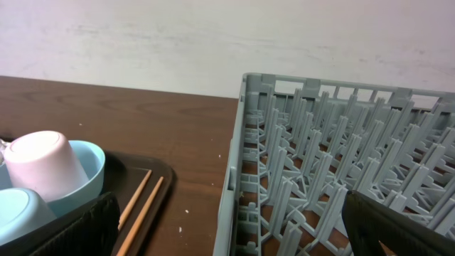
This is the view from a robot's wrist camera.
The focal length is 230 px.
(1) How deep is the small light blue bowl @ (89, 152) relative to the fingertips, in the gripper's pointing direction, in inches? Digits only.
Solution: 7.9
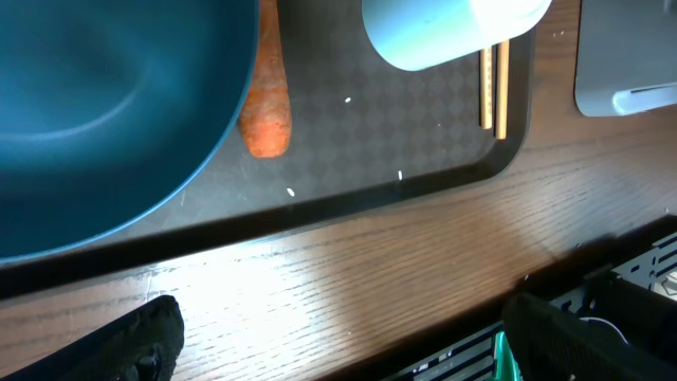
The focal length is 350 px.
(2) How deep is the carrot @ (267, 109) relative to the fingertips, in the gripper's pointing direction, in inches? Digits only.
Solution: 4.1
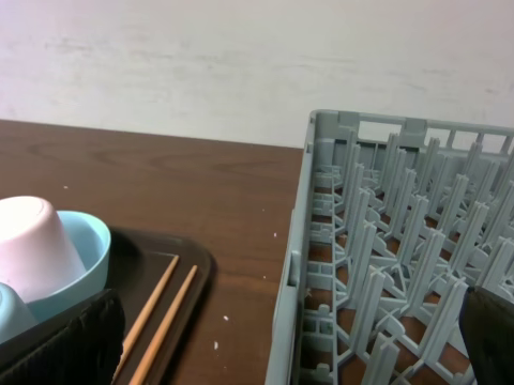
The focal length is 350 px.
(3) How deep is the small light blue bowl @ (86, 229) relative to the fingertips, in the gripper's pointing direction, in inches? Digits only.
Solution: 7.7
